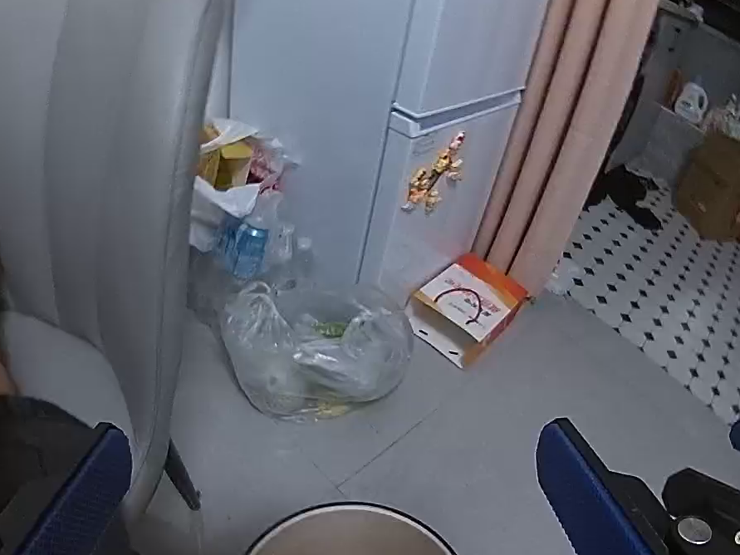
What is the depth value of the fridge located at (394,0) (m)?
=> It's roughly 0.745 metres from the lens.
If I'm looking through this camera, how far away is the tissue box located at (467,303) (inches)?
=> It's roughly 47.9 inches from the lens.
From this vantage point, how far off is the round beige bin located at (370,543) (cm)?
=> The camera is 54.1 centimetres from the round beige bin located at (370,543).
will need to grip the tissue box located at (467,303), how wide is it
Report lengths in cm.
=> Roughly 21.7 centimetres.
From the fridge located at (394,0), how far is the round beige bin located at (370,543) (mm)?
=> 796 millimetres or so.
